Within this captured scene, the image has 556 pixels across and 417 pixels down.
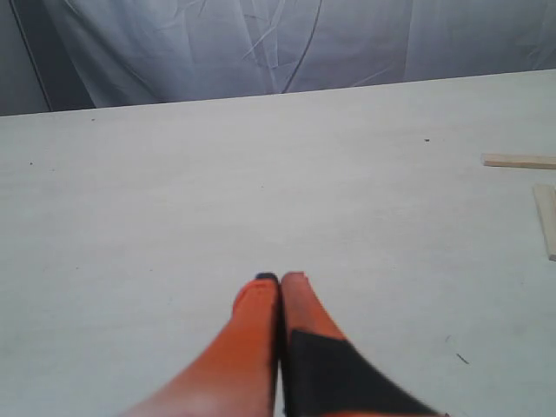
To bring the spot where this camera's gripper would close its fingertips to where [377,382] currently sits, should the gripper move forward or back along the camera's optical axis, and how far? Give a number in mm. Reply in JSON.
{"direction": "back", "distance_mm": 51}

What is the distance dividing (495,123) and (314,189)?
289 millimetres

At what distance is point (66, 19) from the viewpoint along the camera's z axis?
2.530ft

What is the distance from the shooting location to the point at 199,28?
739 mm

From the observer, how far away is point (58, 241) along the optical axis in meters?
0.397

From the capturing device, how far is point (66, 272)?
0.365 metres

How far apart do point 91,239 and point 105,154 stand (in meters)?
0.161

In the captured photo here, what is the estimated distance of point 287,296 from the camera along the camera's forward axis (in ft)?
0.328

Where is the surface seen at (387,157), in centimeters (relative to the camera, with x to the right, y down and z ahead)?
(13.1, -3.7, 50.6)

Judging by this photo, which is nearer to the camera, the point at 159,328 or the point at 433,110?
the point at 159,328

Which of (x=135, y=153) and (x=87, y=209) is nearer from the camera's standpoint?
(x=87, y=209)

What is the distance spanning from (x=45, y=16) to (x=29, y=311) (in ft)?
2.095

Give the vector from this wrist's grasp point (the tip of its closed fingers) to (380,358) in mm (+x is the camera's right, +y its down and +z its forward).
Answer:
(69, 83, 173)

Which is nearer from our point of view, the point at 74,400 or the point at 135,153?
the point at 74,400

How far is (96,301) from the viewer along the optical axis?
0.338m

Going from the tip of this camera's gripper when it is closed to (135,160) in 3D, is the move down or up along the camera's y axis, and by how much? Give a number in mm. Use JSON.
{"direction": "up", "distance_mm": 67}

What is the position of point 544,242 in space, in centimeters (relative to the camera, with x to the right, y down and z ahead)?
(23.7, 4.7, 38.3)

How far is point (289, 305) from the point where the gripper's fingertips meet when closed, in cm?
2.4

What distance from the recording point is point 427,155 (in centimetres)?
50.9

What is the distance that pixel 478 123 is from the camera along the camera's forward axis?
22.52 inches

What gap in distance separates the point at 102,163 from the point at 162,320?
0.256 metres

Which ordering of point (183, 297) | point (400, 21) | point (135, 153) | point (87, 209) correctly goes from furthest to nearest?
point (400, 21), point (135, 153), point (87, 209), point (183, 297)

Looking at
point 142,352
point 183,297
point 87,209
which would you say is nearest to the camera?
point 142,352

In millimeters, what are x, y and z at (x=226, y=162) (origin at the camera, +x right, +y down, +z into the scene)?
(-59, -31, 504)

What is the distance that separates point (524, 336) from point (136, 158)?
0.426 metres

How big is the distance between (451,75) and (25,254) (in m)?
0.778

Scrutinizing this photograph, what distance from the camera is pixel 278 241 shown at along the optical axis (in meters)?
0.391
